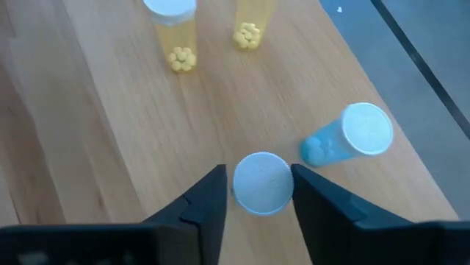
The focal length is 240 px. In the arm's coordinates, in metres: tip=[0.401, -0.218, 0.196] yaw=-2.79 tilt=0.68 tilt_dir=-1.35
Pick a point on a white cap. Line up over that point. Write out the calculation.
White cap: at (263, 179)
Going straight down, the gripper lands at: (263, 173)
Offset right in the image: about -0.001 m
Offset up in the image: about -0.004 m
Image right, in the arm's axes = (cos(yaw), sin(yaw)) = (cos(-2.79), sin(-2.79)) = (-0.939, -0.344)
Image up, in the arm's axes = (-sin(yaw), cos(yaw)) = (0.344, -0.939)
Move = offset right * image right + offset up * image up = -0.001 * (-0.939, -0.344) + (-0.004) * (0.344, -0.939) = (0.000, 0.004) m
New position = tip + move = (0.401, -0.218) + (0.000, 0.004) = (0.401, -0.214) m
Length of the move = sqrt(0.000^2 + 0.004^2) = 0.004 m
Lined up before the move (within 0.02 m)? 0.004 < 0.02, so yes
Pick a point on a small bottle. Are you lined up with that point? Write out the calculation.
Small bottle: at (255, 11)
Going straight down, the gripper lands at: (263, 173)
Offset right in the image: about 0.000 m
Offset up in the image: about 0.102 m
Image right, in the arm's axes = (cos(yaw), sin(yaw)) = (cos(-2.79), sin(-2.79)) = (-0.939, -0.344)
Image up, in the arm's axes = (-sin(yaw), cos(yaw)) = (0.344, -0.939)
Move = offset right * image right + offset up * image up = 0.000 * (-0.939, -0.344) + 0.102 * (0.344, -0.939) = (0.035, -0.096) m
New position = tip + move = (0.401, -0.218) + (0.035, -0.096) = (0.436, -0.314) m
Length of the move = sqrt(0.035^2 + (-0.096)^2) = 0.102 m
Lined up (within 0.02 m)? 0.102 >= 0.02, so no
